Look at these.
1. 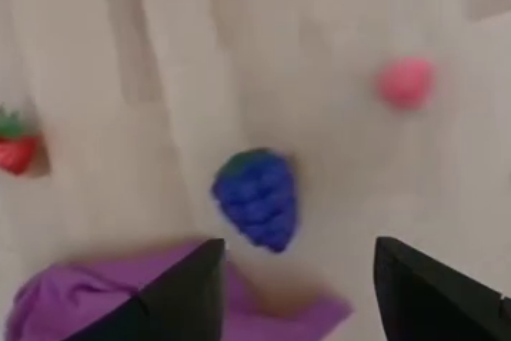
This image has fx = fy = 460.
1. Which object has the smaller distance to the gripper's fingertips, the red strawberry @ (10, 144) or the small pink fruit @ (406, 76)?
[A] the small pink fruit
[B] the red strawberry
[A] the small pink fruit
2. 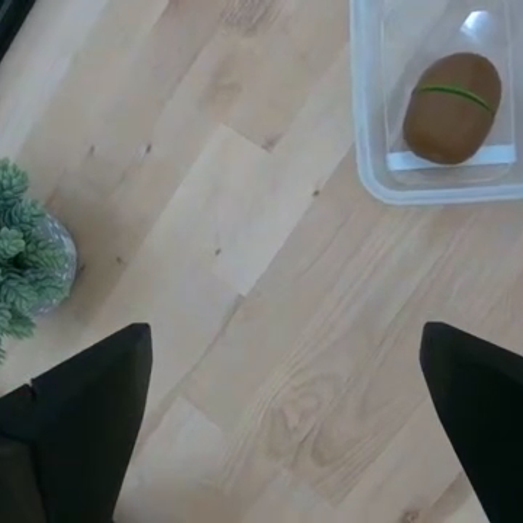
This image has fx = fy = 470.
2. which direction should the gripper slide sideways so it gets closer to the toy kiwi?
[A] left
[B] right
[B] right
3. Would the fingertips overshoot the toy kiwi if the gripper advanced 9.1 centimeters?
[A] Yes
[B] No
[B] No
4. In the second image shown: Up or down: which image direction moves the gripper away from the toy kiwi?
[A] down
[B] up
[A] down
